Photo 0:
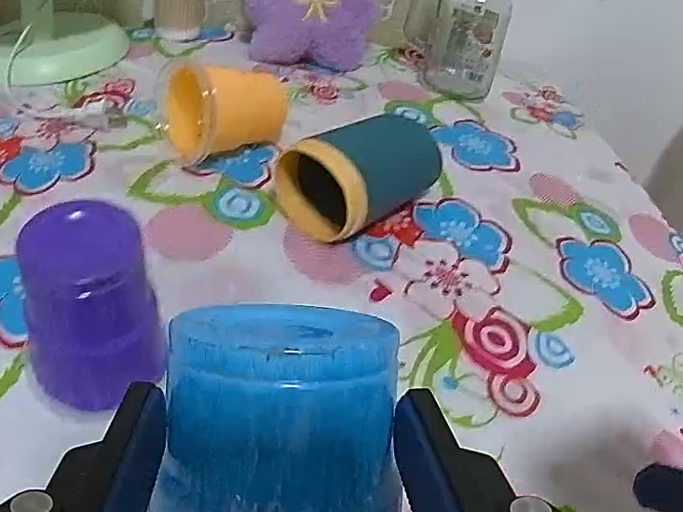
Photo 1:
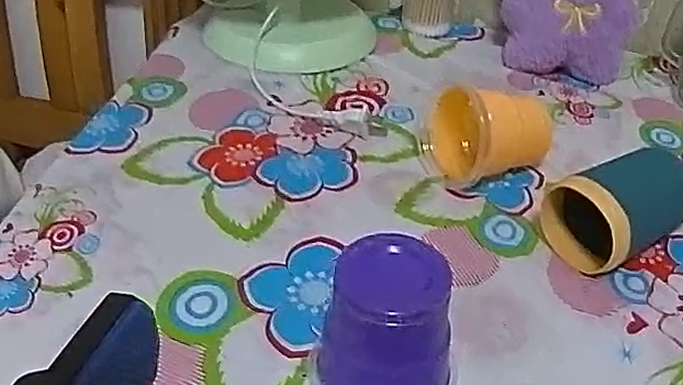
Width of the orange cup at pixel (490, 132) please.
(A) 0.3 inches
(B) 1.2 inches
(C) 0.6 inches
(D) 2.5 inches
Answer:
D
